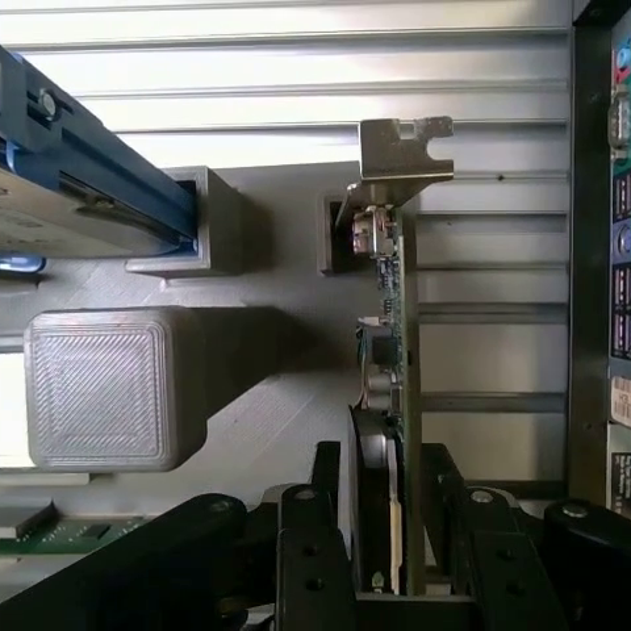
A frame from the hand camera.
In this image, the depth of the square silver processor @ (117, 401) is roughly 86 mm.
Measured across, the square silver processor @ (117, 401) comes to 29 mm.
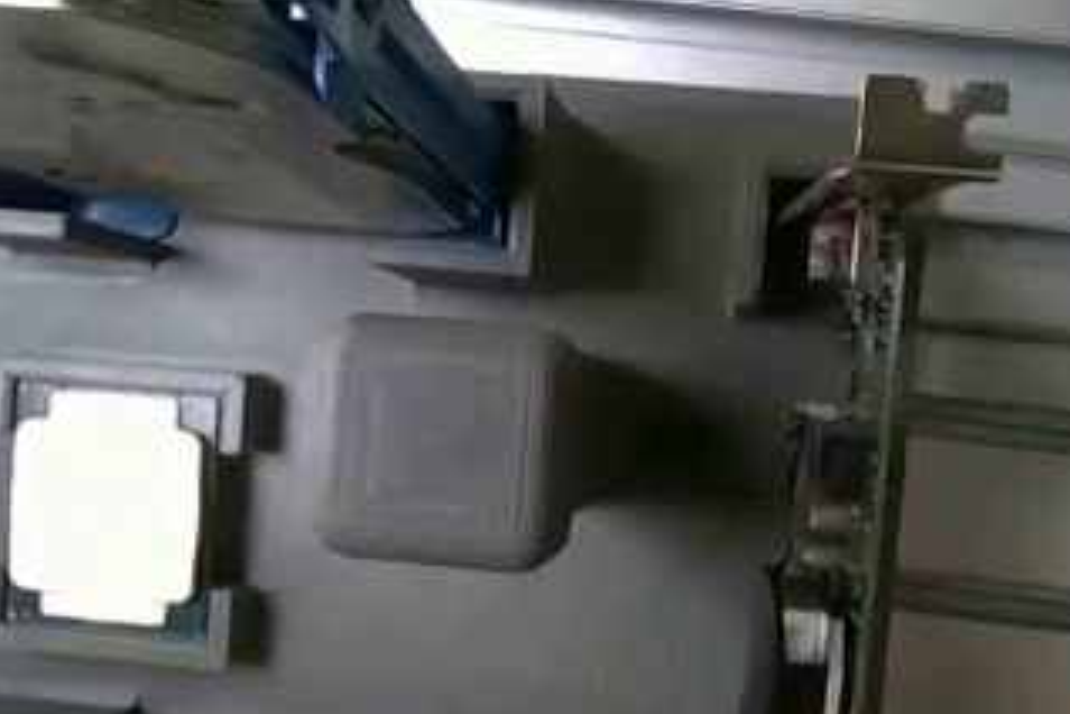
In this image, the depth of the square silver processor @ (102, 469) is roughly 287 mm.
